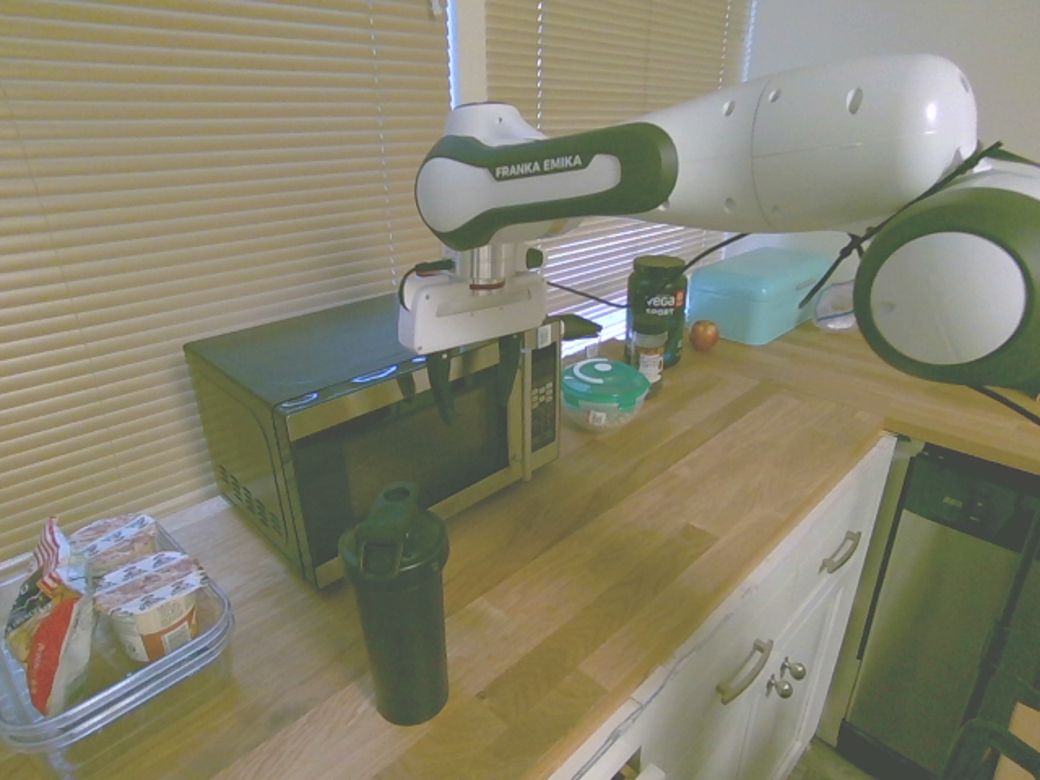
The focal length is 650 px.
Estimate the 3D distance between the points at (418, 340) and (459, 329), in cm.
5.5
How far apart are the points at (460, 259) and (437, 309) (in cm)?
5.9
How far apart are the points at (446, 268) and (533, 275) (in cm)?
11.5
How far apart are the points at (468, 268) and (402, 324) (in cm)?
9.3
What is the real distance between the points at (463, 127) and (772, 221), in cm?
33.6
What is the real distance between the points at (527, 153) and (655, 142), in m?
0.106
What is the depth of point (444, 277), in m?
0.710
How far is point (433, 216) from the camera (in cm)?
57.4
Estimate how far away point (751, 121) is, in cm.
43.0
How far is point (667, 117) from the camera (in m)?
0.457
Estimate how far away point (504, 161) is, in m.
0.519
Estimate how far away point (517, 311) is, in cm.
78.2
